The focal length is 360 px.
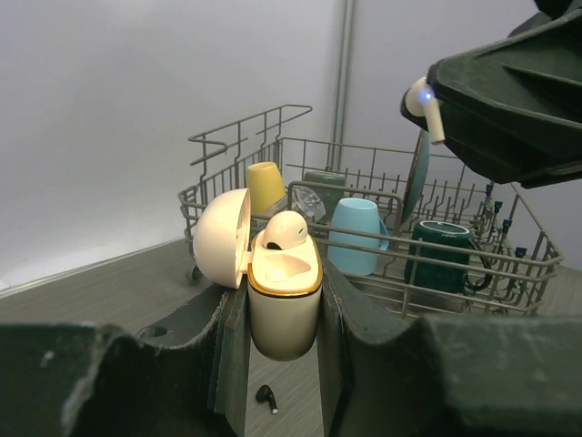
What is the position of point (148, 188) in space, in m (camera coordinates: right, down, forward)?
(-0.277, -0.061, 0.689)

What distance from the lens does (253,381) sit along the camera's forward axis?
407 mm

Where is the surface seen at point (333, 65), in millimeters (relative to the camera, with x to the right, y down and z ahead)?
(110, -413, 945)

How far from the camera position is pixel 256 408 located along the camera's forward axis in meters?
0.373

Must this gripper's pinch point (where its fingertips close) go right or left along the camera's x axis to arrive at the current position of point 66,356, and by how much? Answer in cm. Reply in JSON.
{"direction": "left", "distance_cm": 1.7}

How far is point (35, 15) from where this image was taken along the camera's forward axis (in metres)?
0.490

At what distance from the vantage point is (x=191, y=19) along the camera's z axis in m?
0.642

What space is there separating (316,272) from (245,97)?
0.736m

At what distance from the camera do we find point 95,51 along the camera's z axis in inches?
21.80

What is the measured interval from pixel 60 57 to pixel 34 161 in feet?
0.528

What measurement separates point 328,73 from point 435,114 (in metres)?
0.863

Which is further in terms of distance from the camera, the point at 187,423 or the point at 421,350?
the point at 187,423

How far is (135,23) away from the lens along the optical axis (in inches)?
22.88

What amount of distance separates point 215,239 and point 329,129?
96.5 centimetres

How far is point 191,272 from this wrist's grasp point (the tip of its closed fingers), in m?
0.450

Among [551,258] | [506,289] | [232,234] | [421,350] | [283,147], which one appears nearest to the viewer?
[421,350]

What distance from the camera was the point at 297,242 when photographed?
0.408 ft

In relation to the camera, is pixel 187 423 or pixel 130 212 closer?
pixel 187 423

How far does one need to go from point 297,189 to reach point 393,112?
476 millimetres

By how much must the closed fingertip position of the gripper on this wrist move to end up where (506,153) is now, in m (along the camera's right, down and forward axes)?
(0.113, -0.052, 0.032)

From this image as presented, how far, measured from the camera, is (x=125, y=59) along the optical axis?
587 millimetres

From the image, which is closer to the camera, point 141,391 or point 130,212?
point 141,391

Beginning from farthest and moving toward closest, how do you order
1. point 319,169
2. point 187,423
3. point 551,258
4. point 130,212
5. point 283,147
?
1. point 319,169
2. point 283,147
3. point 130,212
4. point 551,258
5. point 187,423

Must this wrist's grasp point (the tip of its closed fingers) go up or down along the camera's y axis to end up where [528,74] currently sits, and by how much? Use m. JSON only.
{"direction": "up", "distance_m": 0.082}

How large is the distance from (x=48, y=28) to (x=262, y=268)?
23.43 inches

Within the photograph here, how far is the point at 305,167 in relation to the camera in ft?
3.198

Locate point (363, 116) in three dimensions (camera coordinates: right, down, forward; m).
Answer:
(0.194, -0.283, 0.968)
